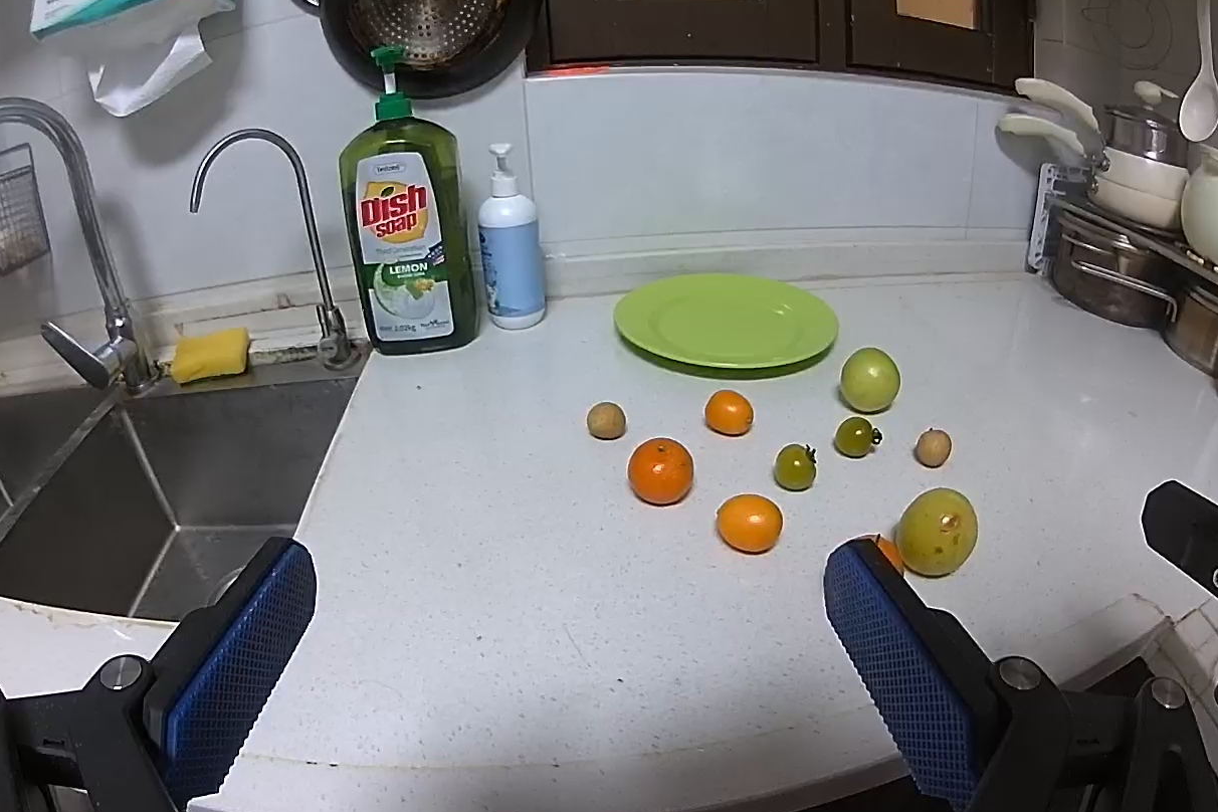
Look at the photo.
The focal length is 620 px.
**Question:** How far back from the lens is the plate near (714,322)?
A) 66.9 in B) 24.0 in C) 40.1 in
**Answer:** B

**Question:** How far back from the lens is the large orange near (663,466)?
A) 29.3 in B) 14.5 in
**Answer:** B

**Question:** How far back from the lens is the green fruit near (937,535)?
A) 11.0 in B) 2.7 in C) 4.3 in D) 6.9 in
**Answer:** A

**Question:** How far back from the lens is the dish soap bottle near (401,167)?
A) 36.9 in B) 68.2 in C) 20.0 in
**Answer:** C

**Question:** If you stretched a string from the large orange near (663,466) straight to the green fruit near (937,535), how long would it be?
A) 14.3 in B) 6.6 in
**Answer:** B

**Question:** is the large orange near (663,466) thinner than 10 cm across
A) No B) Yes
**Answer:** B

